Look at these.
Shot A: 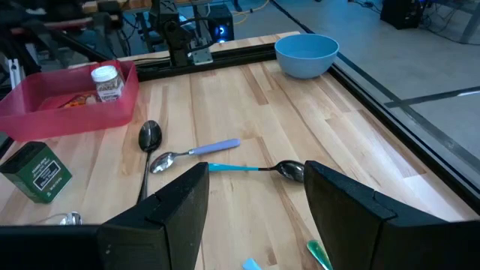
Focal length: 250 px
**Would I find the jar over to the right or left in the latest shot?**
Left

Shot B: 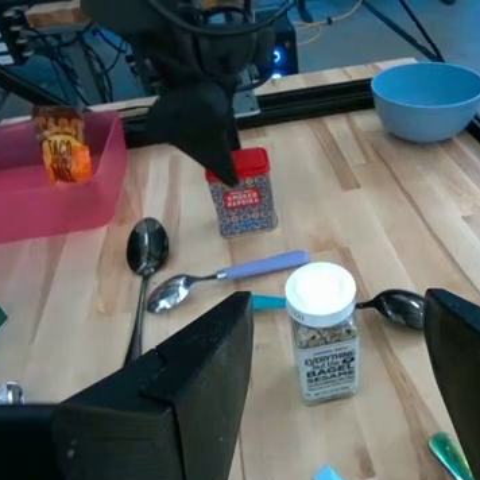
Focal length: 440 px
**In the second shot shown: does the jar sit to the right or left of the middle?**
Right

